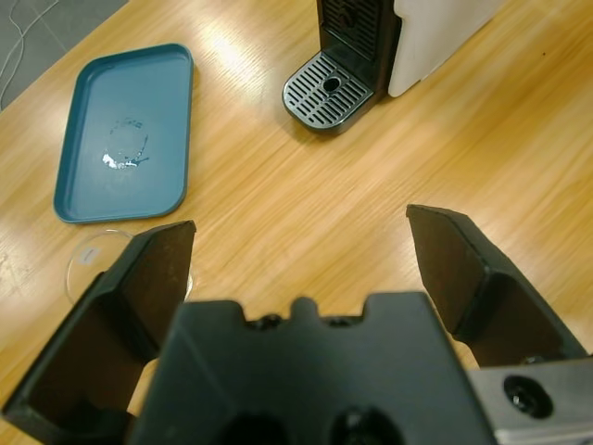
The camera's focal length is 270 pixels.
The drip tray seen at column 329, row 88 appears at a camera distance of 0.30 metres.
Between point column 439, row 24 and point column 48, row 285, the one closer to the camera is point column 439, row 24.
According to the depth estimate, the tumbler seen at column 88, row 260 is 0.27 metres from the camera.
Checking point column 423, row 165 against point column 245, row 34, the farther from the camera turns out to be point column 245, row 34.
